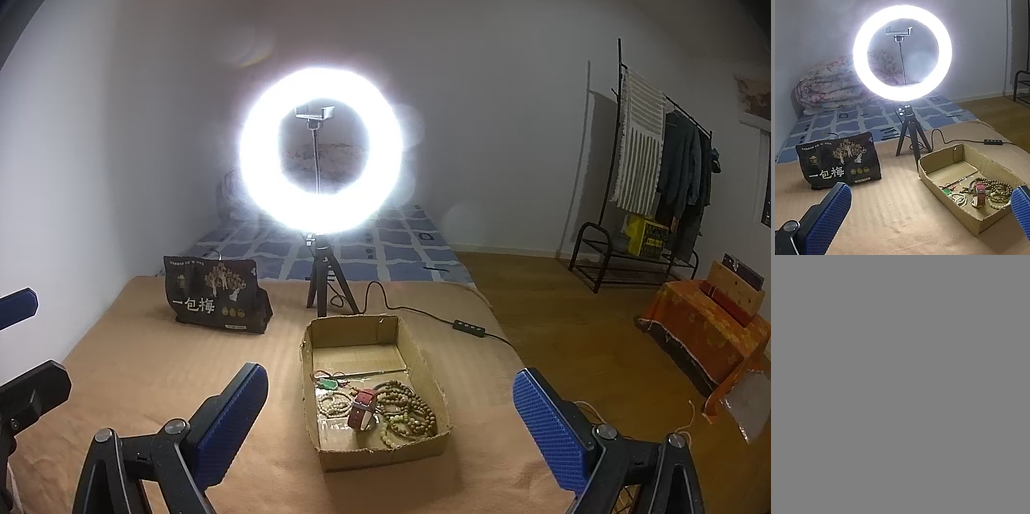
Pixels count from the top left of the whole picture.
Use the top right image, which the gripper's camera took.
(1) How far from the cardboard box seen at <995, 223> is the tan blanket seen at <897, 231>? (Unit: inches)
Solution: 8.8 in.
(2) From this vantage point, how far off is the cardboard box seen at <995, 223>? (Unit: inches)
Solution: 14.4 in.
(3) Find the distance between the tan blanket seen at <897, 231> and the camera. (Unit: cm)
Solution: 39.3 cm.
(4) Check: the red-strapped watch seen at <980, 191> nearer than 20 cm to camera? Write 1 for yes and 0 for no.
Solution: 0
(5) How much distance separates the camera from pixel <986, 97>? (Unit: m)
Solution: 2.166 m.
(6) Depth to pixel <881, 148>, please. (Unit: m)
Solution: 0.736 m.
